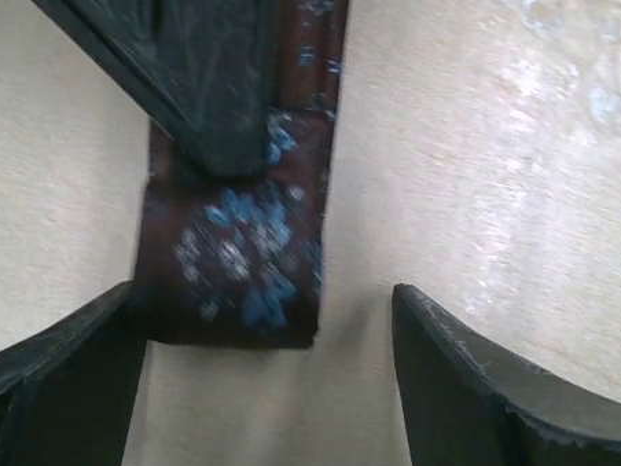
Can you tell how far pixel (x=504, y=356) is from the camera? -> approx. 9.9 cm
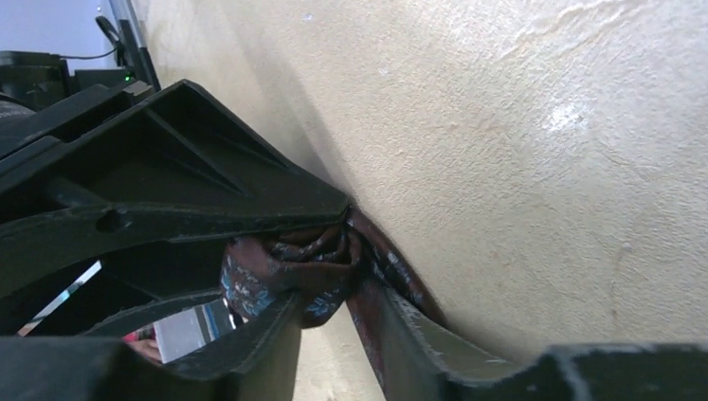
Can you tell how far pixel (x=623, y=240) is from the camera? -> approx. 8.6 cm
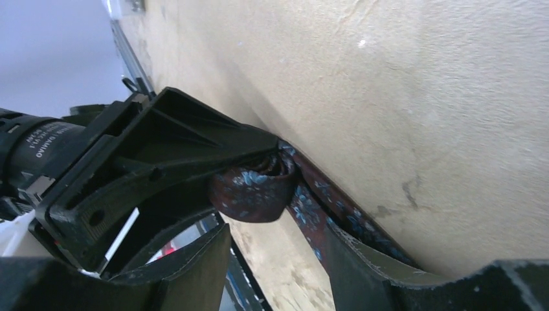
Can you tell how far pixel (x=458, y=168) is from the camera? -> approx. 10.1 cm
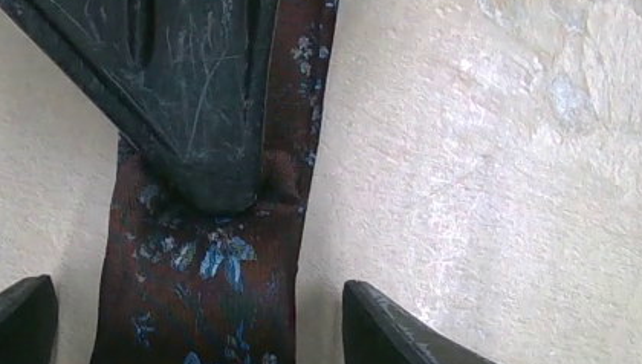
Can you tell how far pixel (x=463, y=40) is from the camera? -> approx. 17.9 cm
